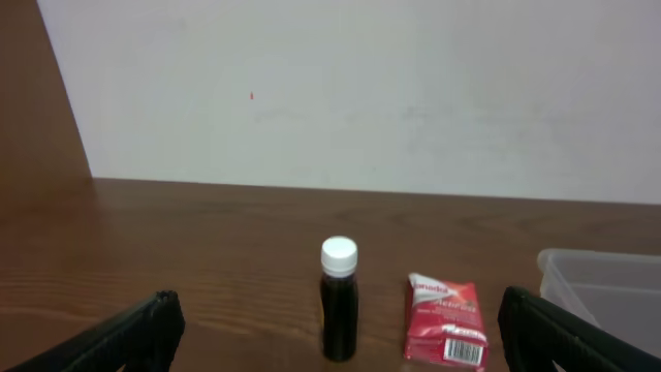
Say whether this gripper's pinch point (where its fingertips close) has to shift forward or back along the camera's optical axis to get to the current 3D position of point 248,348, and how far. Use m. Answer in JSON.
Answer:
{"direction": "forward", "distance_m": 0.220}

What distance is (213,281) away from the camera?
40.1 centimetres

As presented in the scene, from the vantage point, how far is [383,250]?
18.23 inches

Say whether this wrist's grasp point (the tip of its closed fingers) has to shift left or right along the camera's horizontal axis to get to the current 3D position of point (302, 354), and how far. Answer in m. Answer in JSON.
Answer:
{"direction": "left", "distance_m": 0.027}

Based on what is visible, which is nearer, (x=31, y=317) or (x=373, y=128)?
(x=31, y=317)

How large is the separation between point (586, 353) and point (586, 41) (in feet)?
1.996

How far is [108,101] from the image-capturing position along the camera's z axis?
0.621 m

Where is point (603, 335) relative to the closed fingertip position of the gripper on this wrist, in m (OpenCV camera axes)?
(0.054, -0.005, -0.030)

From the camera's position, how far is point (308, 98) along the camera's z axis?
57.9 centimetres

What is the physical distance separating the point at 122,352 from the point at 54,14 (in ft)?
2.417

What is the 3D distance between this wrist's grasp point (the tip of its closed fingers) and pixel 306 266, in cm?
34.3

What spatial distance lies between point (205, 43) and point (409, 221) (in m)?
0.450

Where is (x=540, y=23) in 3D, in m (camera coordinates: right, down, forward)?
(0.313, -0.246, 0.499)

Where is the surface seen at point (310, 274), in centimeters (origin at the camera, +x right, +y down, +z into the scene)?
(-2.7, 10.8, 41.4)

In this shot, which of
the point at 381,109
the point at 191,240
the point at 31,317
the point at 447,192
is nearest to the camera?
the point at 31,317

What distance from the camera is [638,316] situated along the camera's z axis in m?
0.304

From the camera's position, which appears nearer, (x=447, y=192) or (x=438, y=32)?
(x=438, y=32)

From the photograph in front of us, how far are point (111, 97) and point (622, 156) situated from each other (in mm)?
914

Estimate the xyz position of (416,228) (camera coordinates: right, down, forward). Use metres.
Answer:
(0.129, 0.065, 0.516)

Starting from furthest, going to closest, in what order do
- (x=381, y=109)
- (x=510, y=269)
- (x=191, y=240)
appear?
(x=381, y=109)
(x=191, y=240)
(x=510, y=269)

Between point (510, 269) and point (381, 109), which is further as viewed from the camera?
point (381, 109)

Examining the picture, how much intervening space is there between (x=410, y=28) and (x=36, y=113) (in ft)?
2.123

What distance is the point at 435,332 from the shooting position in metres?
0.295

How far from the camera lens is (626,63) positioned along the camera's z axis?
0.510m

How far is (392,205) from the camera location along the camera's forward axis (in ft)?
1.932

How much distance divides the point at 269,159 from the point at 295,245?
0.217m

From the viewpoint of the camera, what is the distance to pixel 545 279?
28.5cm
